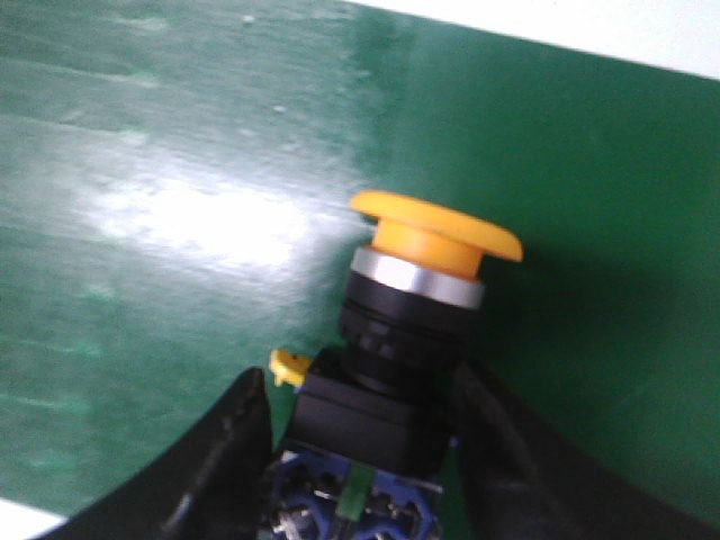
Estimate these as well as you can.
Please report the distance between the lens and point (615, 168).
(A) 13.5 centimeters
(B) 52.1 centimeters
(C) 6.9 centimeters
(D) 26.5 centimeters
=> A
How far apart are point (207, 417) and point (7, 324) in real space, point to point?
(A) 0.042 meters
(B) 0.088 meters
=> B
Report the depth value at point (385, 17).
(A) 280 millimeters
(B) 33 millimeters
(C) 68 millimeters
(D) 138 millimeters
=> D
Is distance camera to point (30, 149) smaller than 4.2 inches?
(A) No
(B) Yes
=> A
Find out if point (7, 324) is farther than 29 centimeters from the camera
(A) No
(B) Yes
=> A
